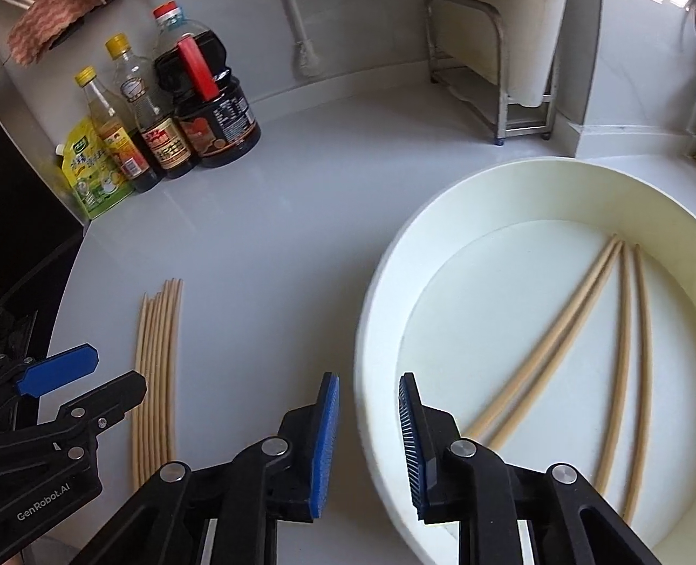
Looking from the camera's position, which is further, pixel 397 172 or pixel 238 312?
pixel 397 172

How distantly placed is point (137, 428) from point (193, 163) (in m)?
0.40

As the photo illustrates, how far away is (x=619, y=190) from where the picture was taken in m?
0.19

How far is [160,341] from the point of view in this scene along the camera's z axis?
11.10 inches

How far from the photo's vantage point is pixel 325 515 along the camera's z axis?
177 mm

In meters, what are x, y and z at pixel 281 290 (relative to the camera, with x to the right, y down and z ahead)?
(-0.058, 0.006, 0.285)

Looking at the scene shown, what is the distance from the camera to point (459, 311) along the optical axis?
8.26 inches

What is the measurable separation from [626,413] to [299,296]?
0.26 metres

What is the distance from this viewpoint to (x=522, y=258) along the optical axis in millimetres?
221

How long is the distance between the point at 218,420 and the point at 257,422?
35 millimetres

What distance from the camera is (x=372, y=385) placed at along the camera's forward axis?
14.9cm

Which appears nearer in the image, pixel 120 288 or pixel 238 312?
pixel 238 312

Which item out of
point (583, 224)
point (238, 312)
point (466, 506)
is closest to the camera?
point (466, 506)

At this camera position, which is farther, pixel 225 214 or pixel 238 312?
pixel 225 214

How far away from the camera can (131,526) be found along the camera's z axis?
1.81 inches

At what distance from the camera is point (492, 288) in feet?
0.70

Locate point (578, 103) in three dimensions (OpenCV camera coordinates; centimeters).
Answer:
(25.4, -21.2, 26.8)

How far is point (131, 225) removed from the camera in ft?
1.41

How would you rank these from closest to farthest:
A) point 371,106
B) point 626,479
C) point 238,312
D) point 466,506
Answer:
point 466,506, point 626,479, point 238,312, point 371,106

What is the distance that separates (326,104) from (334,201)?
0.831 feet

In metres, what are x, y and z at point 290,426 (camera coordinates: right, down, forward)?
(-0.017, 0.041, 0.088)

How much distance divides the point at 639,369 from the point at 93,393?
1.030ft

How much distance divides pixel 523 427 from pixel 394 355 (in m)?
0.09
